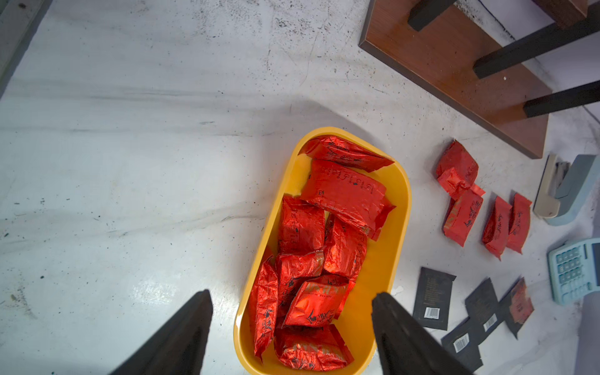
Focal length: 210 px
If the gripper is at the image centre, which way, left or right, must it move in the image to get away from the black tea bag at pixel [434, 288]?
Left
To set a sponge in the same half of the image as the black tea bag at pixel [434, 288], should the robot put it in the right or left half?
Right
